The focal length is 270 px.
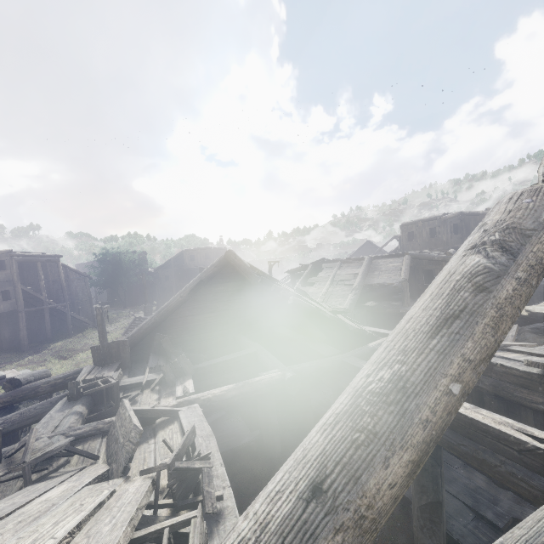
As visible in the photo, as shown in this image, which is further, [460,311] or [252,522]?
[460,311]

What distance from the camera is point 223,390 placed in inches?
227

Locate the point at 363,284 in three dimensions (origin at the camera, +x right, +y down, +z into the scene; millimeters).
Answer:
(5622, 758, 16734)

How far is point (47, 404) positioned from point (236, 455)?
18.1 ft

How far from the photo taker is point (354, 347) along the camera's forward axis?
1035 centimetres

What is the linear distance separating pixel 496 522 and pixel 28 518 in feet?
25.4

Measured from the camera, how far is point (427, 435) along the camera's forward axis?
1207mm

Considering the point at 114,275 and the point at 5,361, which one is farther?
the point at 114,275

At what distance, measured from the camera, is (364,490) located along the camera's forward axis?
1.11 m

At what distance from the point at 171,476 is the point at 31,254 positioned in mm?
33268

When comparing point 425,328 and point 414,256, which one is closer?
point 425,328

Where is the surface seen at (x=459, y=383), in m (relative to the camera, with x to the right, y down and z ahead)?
(0.88, 0.53, 1.28)

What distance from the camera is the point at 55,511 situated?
2.32 meters

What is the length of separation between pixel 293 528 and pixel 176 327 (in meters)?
9.42

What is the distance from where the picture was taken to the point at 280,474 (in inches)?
49.8

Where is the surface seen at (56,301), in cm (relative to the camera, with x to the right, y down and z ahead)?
(-2537, 345, 3203)

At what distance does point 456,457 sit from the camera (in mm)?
7246

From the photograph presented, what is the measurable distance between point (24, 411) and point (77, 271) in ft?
114

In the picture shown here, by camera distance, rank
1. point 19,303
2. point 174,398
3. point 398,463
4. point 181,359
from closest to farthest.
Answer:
point 398,463 < point 174,398 < point 181,359 < point 19,303

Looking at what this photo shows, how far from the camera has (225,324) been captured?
34.2 feet

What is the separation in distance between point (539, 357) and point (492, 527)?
368 centimetres

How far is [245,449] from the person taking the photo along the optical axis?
29.5 ft

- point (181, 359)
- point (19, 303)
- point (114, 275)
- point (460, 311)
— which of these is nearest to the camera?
point (460, 311)
